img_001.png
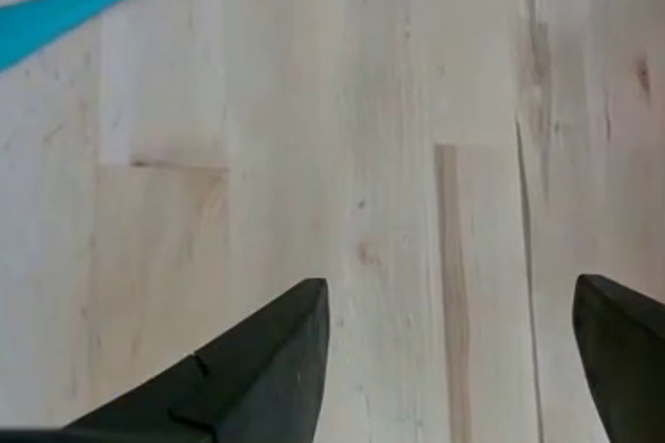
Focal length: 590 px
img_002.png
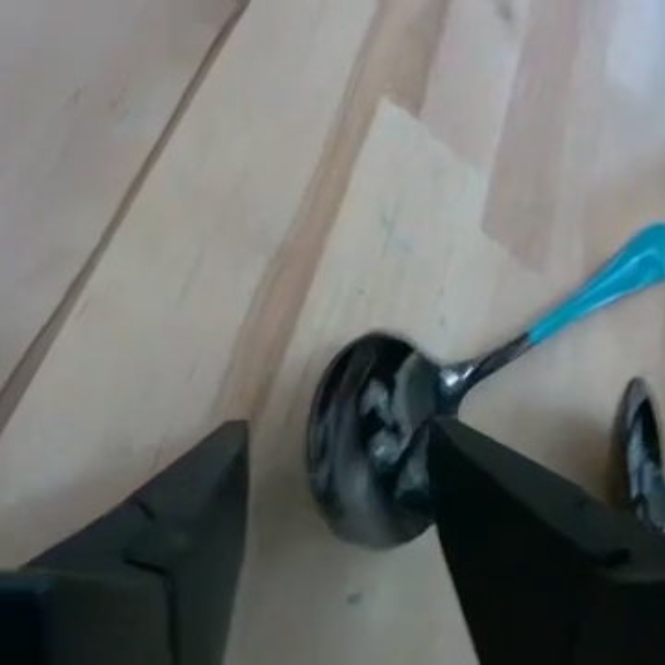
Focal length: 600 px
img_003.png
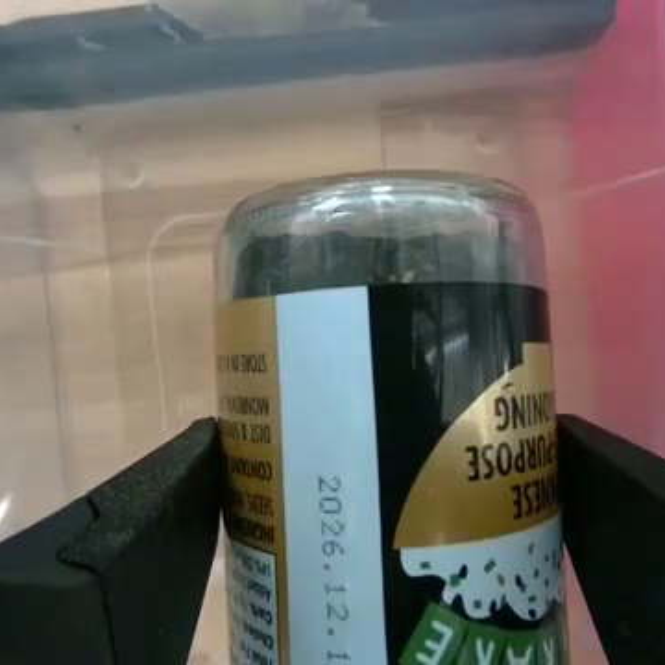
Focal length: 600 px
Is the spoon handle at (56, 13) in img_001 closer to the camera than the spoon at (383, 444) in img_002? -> no
